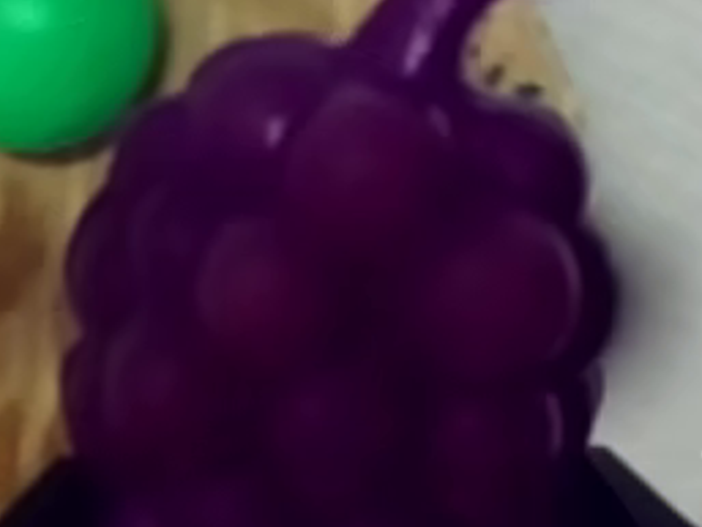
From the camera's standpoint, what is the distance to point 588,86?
0.977 ft

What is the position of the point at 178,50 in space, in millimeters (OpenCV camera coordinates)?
(-51, -63, 308)

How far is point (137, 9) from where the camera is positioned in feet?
0.894

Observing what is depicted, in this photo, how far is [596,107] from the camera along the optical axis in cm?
29.8

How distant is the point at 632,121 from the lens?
0.297 m

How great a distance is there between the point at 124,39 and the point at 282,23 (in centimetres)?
5.2

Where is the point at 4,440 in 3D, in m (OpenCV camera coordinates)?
(-0.113, 0.059, 0.330)

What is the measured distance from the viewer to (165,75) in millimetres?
308

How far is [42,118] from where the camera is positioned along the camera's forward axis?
0.872 feet

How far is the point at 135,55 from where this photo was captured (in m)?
0.274

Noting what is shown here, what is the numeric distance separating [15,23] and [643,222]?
0.600 ft

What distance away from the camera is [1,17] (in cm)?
25.4
